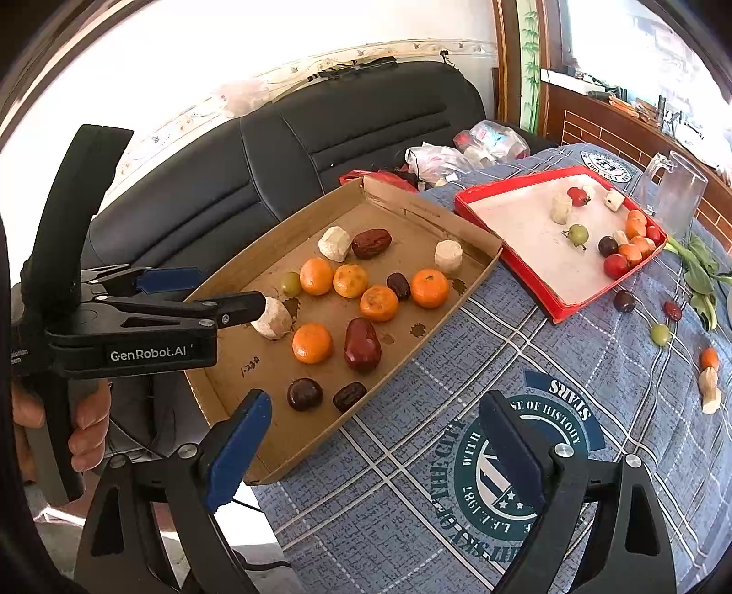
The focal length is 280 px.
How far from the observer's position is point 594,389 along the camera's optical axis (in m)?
0.189

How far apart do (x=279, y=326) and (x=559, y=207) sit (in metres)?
0.360

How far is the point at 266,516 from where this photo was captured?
177 mm

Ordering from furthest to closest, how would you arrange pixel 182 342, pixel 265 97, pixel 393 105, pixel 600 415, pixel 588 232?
pixel 393 105 > pixel 265 97 > pixel 588 232 > pixel 600 415 > pixel 182 342

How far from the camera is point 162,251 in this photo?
2.454 feet

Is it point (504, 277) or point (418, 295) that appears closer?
point (418, 295)

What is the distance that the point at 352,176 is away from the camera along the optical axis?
76.4 centimetres

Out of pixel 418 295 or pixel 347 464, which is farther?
pixel 418 295

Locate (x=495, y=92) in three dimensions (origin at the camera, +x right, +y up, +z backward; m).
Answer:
(0.662, 1.201, -1.061)

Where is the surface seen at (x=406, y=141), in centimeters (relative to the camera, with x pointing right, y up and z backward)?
(12.4, 65.4, -91.6)

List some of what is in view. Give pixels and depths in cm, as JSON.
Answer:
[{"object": "cloth", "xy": [458, 357], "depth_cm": 23.5}]

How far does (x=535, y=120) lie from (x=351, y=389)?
157.8 centimetres

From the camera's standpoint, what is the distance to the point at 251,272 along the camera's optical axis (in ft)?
0.987

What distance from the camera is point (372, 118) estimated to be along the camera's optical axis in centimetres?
83.4

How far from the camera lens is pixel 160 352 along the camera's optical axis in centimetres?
9.1

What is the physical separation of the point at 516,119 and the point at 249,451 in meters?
1.719

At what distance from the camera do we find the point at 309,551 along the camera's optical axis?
0.154m

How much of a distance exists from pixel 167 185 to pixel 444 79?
3.727ft
